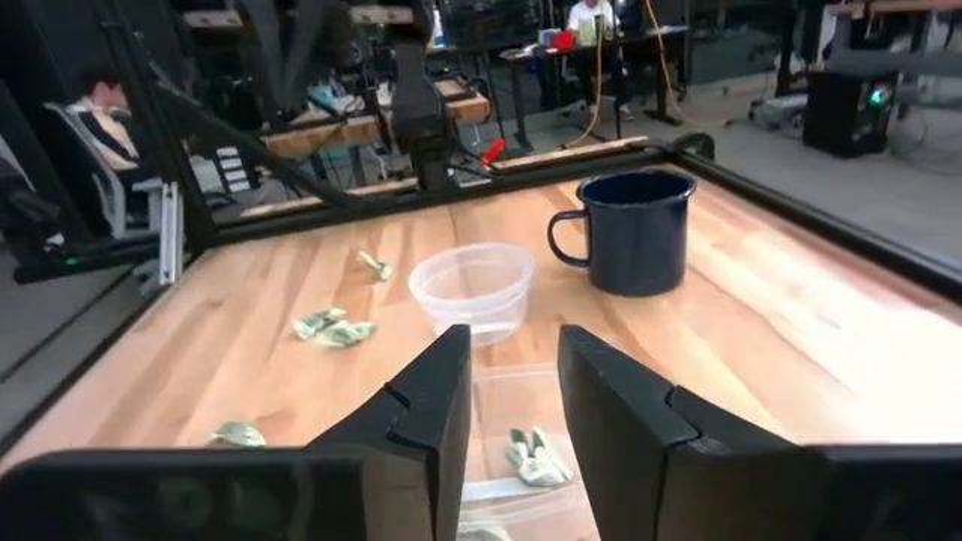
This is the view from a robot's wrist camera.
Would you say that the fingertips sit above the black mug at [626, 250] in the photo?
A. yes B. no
B
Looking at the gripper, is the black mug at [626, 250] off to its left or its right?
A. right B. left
A
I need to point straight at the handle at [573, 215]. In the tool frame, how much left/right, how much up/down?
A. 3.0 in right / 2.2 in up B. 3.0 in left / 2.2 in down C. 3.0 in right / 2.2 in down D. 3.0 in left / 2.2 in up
C
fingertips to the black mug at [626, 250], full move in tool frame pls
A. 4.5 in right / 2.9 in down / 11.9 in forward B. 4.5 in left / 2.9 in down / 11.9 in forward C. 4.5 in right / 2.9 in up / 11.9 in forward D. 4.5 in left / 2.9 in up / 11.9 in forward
A
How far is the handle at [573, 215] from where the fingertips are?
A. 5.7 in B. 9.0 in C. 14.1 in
C
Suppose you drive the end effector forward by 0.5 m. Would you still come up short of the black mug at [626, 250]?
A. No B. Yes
A
